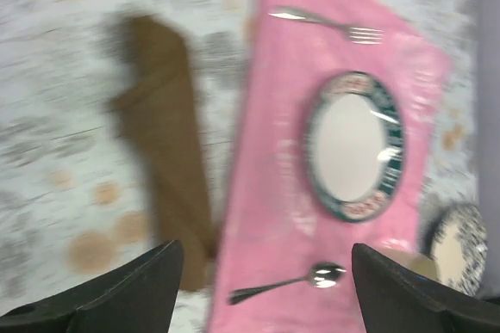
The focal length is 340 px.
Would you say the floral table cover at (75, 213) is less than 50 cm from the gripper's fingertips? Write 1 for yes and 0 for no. 1
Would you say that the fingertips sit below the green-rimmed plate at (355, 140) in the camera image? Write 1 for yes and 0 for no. 1
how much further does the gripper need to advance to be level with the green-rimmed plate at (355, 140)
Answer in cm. 28.7 cm
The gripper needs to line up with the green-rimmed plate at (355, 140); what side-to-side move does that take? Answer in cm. 11.8 cm to the right
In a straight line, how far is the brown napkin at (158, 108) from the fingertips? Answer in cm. 21.3 cm
